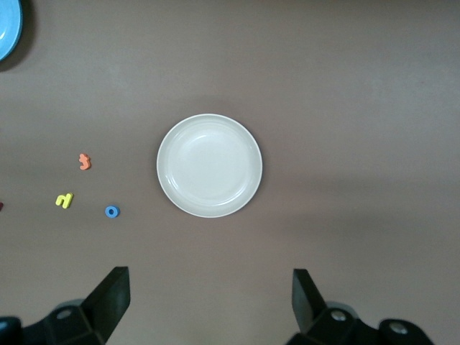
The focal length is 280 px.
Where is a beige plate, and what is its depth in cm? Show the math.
Pixel: (209, 165)
Opposite edges: (156, 165), (262, 165)
Size in the image = 262 − 156 = 106 px
Real size ≈ 19.9 cm
Distance = focal length × real size / size in the image = 280 × 19.9 / 106 = 52.6 cm
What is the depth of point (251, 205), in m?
0.56
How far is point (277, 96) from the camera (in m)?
0.52
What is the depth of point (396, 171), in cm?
54.2
